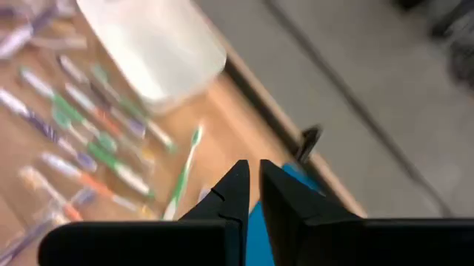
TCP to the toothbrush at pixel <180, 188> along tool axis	20.7 centimeters.
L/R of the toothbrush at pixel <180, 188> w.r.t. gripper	Left.
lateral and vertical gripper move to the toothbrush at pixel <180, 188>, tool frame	Left: 9.2 centimeters and down: 14.9 centimeters.
